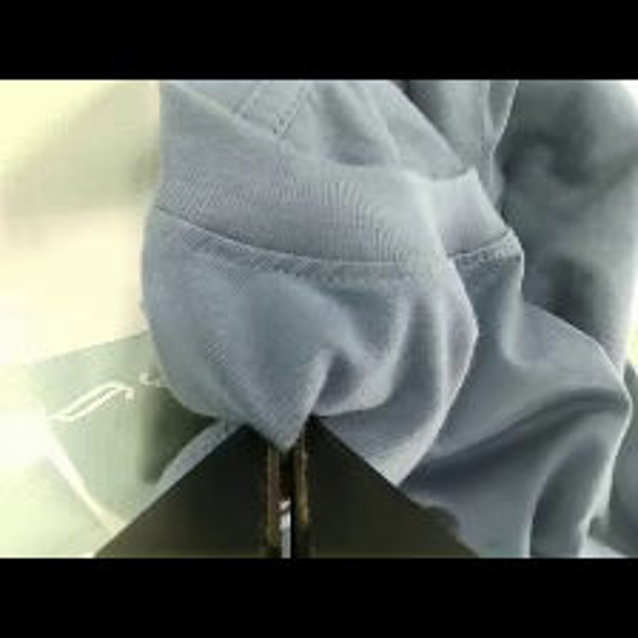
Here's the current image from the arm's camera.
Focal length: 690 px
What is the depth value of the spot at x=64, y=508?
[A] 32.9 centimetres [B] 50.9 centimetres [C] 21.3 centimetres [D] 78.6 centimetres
C
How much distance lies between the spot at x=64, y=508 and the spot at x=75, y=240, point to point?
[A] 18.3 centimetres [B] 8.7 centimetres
B
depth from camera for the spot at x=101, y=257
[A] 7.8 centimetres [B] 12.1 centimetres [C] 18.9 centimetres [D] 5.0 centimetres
C
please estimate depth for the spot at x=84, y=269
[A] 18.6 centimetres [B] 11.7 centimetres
A
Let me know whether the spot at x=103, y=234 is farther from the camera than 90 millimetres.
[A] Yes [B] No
A
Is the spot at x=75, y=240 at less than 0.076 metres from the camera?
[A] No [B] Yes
A
